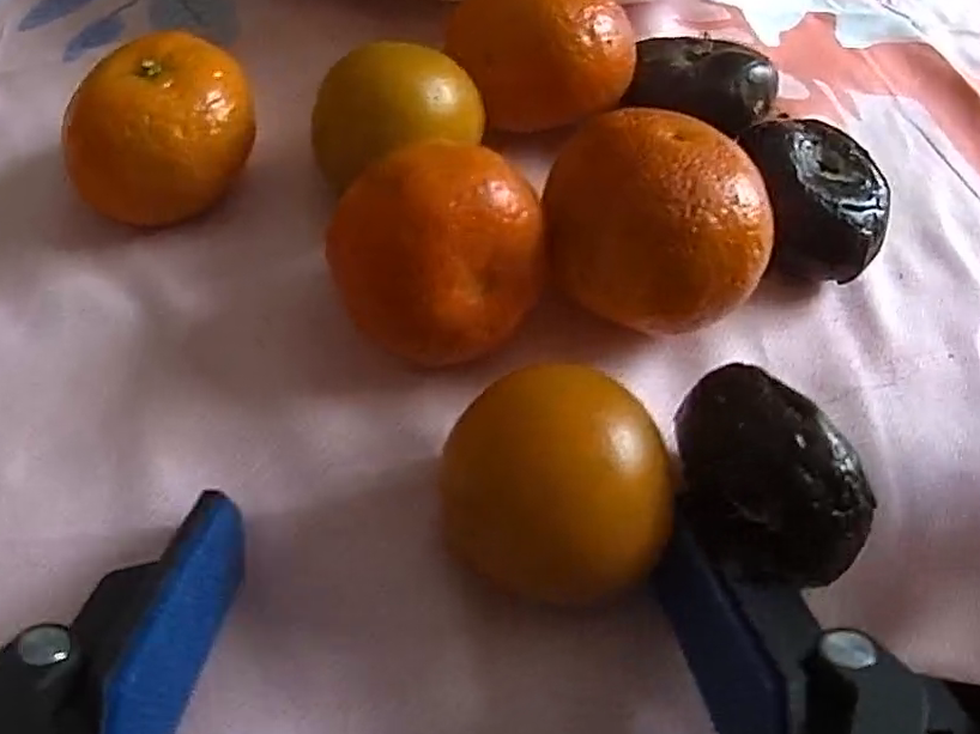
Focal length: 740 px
Query: If you numbered the dark wrinkled fruit at <775, 477> and the yellow-orange fruit at <556, 483> from right to left, which would get number 1: the dark wrinkled fruit at <775, 477> or the yellow-orange fruit at <556, 483>?
Result: The dark wrinkled fruit.
Query: Were the dark wrinkled fruit at <775, 477> swapped with the yellow-orange fruit at <556, 483>, would the dark wrinkled fruit at <775, 477> move toward the right side of the frame?
Result: No.
